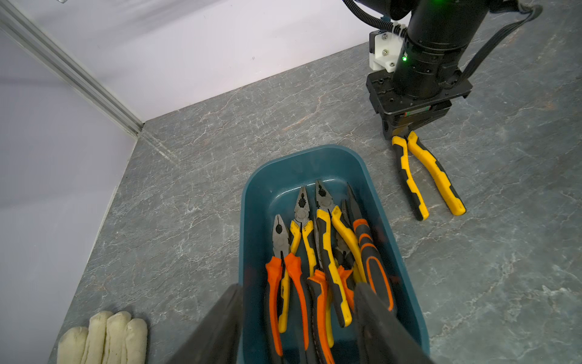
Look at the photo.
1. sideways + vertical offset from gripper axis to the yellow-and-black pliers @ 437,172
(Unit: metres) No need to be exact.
0.19 to the right / 0.03 down
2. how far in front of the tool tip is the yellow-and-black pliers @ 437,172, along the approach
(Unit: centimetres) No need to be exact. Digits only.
18
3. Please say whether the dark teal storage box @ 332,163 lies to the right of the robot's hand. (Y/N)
Y
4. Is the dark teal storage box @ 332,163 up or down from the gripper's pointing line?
down
